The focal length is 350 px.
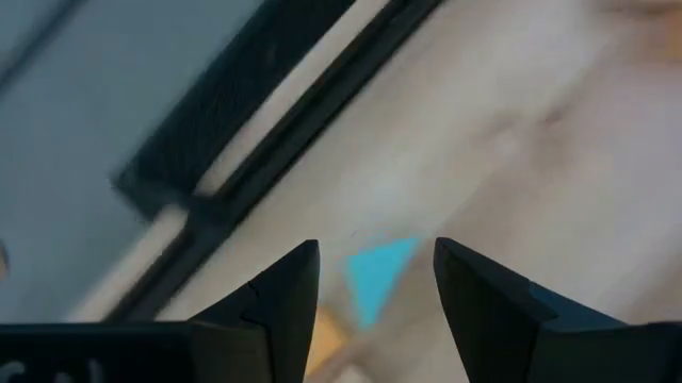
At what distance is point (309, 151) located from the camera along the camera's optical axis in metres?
0.225

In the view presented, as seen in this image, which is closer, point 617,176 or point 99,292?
point 617,176

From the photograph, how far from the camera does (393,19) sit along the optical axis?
0.215 m

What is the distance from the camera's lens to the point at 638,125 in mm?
198

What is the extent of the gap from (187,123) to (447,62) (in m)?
0.172

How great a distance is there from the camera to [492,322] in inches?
2.81

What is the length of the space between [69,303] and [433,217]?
0.858 feet

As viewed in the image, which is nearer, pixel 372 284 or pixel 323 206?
pixel 372 284

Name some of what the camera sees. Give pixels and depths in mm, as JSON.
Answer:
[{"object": "cyan block", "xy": [375, 279], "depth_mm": 182}]

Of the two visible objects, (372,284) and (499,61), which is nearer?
(372,284)

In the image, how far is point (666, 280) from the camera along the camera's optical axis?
0.189 m

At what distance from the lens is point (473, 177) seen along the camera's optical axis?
209 mm

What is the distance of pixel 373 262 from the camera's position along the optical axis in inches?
7.25

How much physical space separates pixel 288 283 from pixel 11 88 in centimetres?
86.5

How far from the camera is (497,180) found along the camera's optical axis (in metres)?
0.207

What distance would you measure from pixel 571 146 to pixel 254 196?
195 millimetres

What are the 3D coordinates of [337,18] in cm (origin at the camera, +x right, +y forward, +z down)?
(-0.5, 22.5, -11.6)

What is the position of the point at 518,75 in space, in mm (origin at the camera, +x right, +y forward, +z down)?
(107, 211, -74)
